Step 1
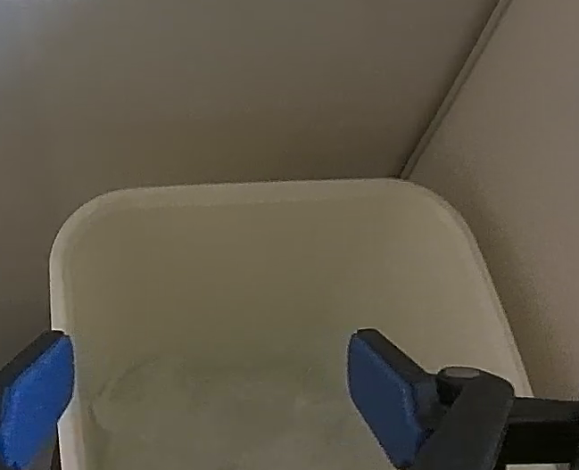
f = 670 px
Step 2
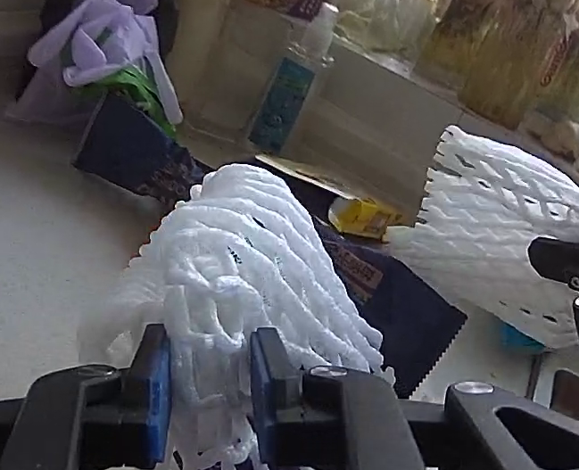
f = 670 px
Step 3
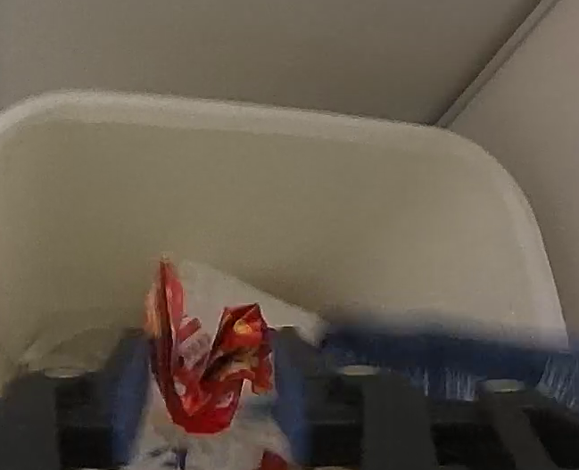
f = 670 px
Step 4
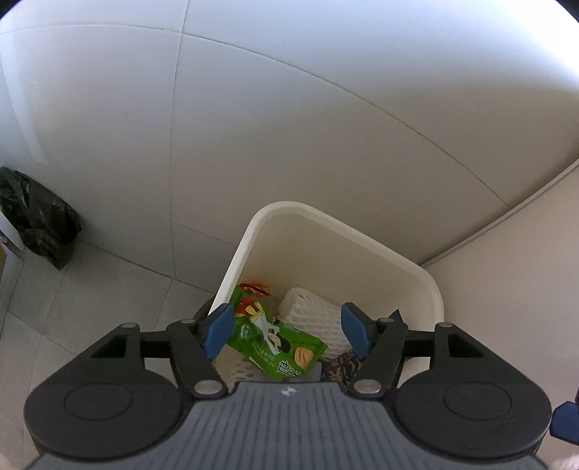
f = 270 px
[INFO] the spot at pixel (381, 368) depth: 2.7 inches
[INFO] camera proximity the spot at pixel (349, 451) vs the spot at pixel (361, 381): the spot at pixel (349, 451)
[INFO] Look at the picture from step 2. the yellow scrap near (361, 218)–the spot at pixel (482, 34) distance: 10.5 inches
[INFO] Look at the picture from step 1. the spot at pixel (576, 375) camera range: 10.9 inches
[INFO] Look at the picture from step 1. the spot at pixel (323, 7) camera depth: 11.3 inches
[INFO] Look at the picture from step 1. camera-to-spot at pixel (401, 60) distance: 13.0 inches
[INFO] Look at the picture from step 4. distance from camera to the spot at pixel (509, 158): 8.0 inches
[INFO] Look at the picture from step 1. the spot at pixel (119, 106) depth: 11.7 inches
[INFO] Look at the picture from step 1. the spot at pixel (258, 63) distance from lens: 12.0 inches
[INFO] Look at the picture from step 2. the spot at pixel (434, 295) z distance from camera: 13.7 inches
